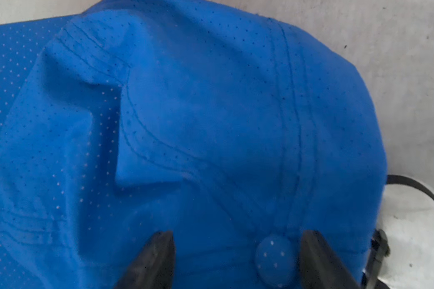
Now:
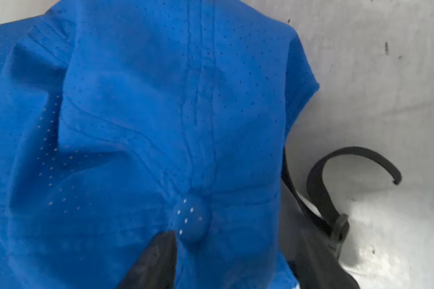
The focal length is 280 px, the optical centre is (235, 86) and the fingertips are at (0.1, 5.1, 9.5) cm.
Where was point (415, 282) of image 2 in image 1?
out of view
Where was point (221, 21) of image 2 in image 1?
[312, 62]
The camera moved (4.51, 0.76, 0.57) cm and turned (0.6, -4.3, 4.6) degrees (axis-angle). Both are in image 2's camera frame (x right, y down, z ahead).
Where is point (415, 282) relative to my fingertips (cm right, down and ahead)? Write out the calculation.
Same point in image 1: out of view, so can't triangulate
Depth: about 12.9 cm
Right of the camera: about 8.3 cm
Down from the camera: about 8.5 cm
Offset = (right, down, depth) - fingertips = (8.3, 8.5, 12.9) - (0.1, 5.1, 9.5) = (8.2, 3.4, 3.4) cm
If I closed now, would that point be between the fingertips? no
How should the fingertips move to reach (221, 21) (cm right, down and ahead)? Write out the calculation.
Same point in image 1: (312, 62)
Lens distortion: small
Corrected for the turn = (312, 62) rotated by (-0.6, 4.3, -4.6) degrees = (333, 57)
Shift in x = 333 - 221 = 112 px
Pixels from centre = 333 - 235 = 98 px
Depth = (focal length * move right - pixels from centre * move ahead) / shift = (280 * 4.51 - 98 * 0.57) / 112 = (1262.8 - 55.86) / 112 = 1206.94 / 112 = 10.8 cm
Right of the camera: about -0.5 cm
Down from the camera: about -2.3 cm
Offset = (right, down, depth) - fingertips = (-0.5, -2.3, 10.8) - (0.1, 5.1, 9.5) = (-0.6, -7.4, 1.3) cm
If I closed now, would that point be between the fingertips? no
